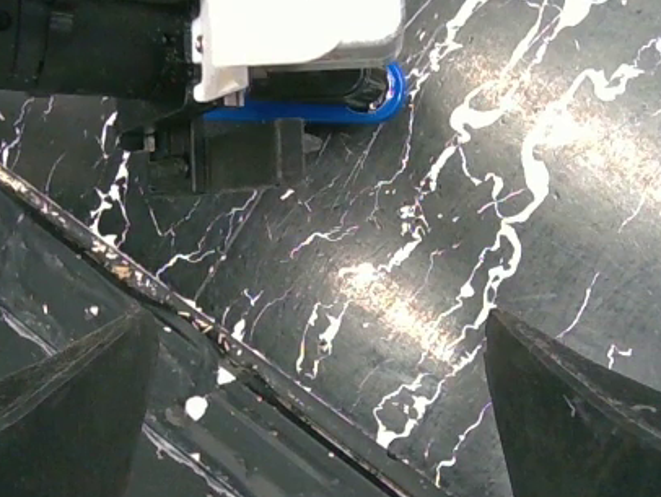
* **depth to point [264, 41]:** 15.0 cm
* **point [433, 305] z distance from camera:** 35.5 cm
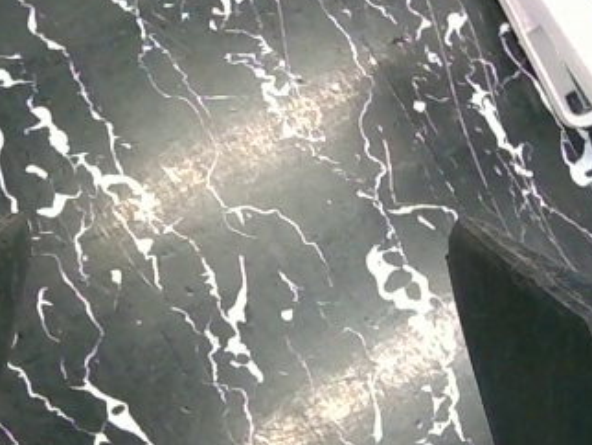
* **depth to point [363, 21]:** 40.3 cm
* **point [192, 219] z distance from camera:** 37.8 cm
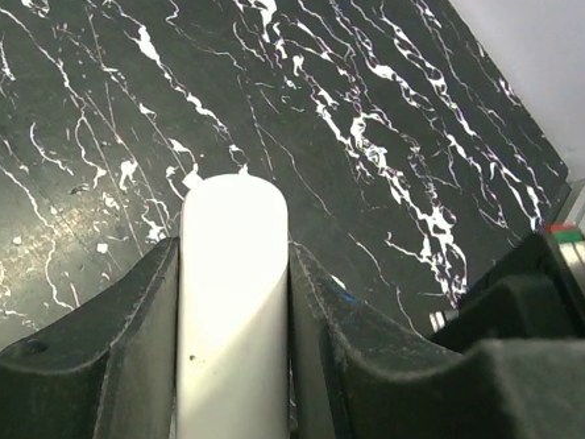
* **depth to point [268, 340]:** 12.6 cm
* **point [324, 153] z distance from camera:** 43.2 cm
